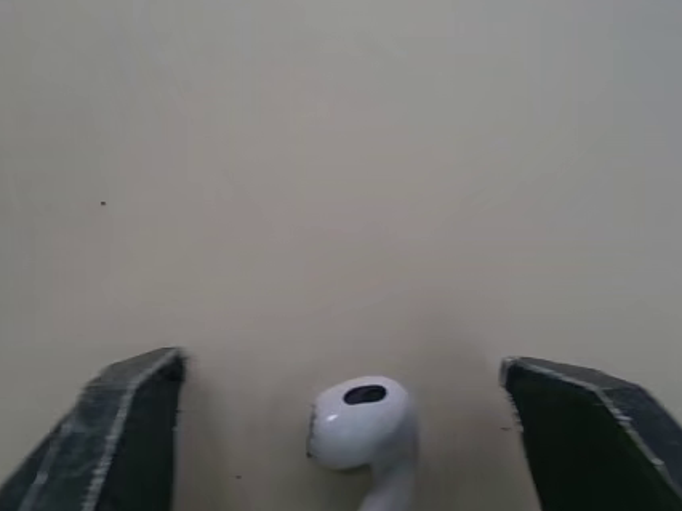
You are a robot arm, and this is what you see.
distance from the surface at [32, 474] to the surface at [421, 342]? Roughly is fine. Approx. 0.07 m
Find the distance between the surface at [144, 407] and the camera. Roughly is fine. Approx. 0.08 m
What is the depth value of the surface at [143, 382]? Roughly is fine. Approx. 0.08 m
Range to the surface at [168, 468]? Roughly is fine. Approx. 0.08 m
